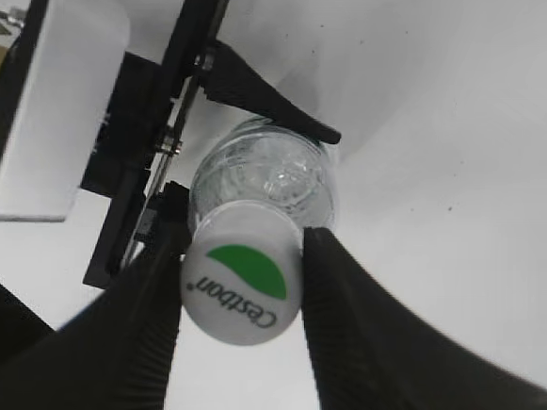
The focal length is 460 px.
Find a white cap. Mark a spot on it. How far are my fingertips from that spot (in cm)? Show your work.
Where the fingertips would meet: at (243, 263), depth ≈ 12.1 cm
White cap: at (242, 264), depth ≈ 11.1 cm
Ahead = object depth − fingertip depth = 11.1 − 12.1 = -1.0 cm
Right of the fingertips ≈ 0.0 cm
Down from the fingertips ≈ -0.2 cm
Total distance = √(ahead² + right² + down²) = √((-1.0)² + 0.0² + (-0.2)²) = 1.0 cm
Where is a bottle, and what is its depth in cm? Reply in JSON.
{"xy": [263, 186], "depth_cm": 16.5}
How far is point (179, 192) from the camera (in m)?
0.247
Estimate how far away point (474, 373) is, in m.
0.062
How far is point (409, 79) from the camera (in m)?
0.270
